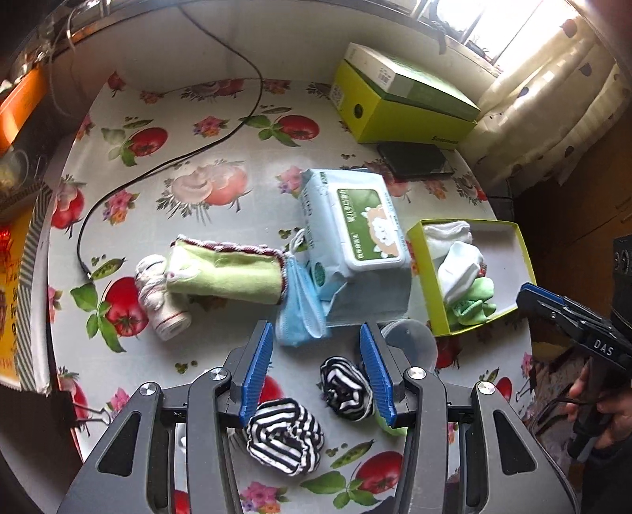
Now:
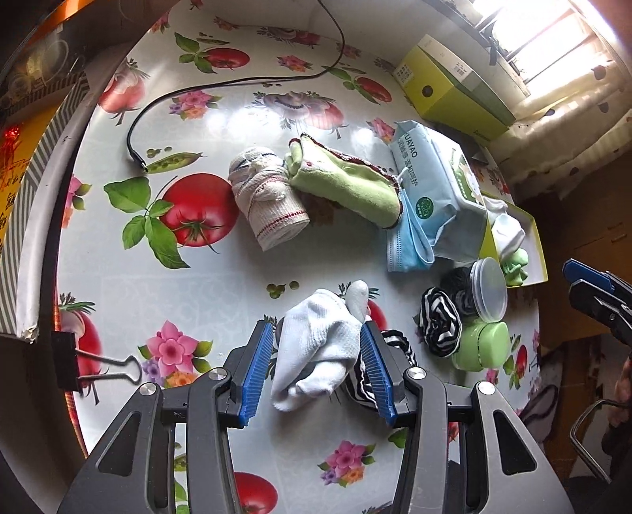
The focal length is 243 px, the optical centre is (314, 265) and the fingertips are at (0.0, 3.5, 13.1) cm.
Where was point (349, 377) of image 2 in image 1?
[243, 435]
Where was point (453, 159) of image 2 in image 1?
[354, 207]
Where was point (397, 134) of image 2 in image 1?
[301, 186]
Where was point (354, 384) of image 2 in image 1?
[247, 442]
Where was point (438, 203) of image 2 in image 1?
[328, 270]
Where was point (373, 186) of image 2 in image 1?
[246, 272]
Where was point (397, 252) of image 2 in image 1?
[283, 329]
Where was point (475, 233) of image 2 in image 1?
[393, 288]
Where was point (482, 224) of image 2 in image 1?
[401, 276]
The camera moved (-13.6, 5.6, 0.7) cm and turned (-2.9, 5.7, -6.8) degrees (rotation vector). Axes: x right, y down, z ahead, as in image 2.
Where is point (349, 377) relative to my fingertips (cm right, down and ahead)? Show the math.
Same point in image 1: (243, 435)
Lens distortion: too large to triangulate
Depth ≈ 18.1 cm
Right of the camera ≈ 2.9 cm
Down from the camera ≈ 9.1 cm
From the fingertips = (right, down, depth) - fingertips = (2.9, 9.1, 18.1) - (0.0, 3.5, 13.1) = (2.9, 5.6, 5.0) cm
Between the fingers? no
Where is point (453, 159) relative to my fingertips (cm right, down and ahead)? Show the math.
Same point in image 1: (354, 207)
Lens distortion: too large to triangulate
Depth ≈ 22.8 cm
Right of the camera ≈ 16.0 cm
Down from the camera ≈ -12.3 cm
From the fingertips = (right, down, depth) - fingertips = (16.0, -12.3, 22.8) - (0.0, 3.5, 13.1) = (16.0, -15.8, 9.7) cm
Between the fingers? no
